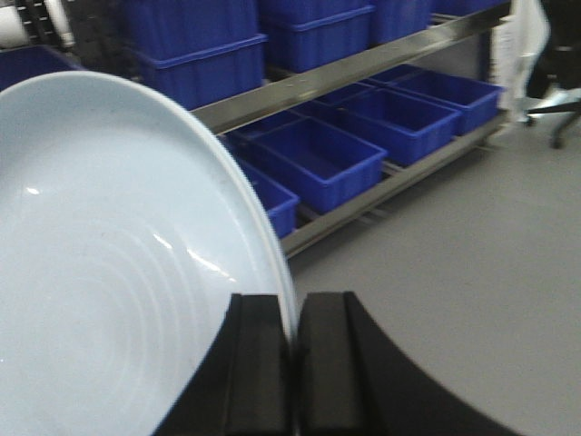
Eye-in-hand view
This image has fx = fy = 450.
How far is the shelf at pixel [345, 76] from me, looking through this camera?
(a) 0.45 m
(b) 0.24 m
(c) 0.87 m
(d) 1.68 m
d
camera to the surface at [327, 396] distance pls
(a) 0.04 m
(b) 0.08 m
b
Depth comparison between the pale bluish-white plate at pixel [110, 273] and the surface at [554, 265]: which is farther?
(a) the surface at [554, 265]
(b) the pale bluish-white plate at pixel [110, 273]
a
